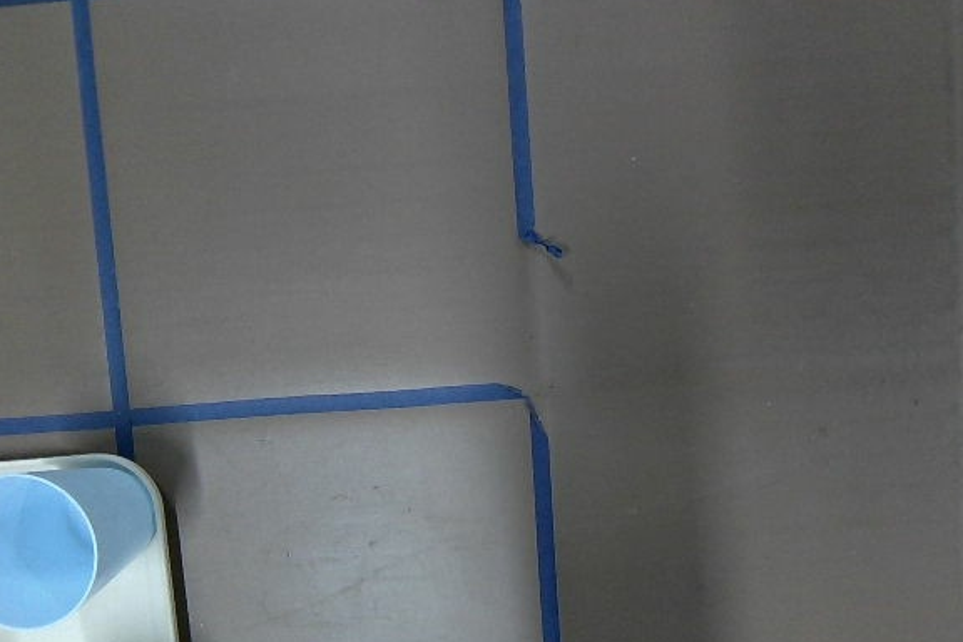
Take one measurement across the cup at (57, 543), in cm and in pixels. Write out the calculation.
True size ≈ 7.5 cm
Edges: (57, 470), (57, 621)
Size in the image = 621 − 470 = 151 px
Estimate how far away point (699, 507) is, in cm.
44.5
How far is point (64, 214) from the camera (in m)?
0.440
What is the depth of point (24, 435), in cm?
45.3
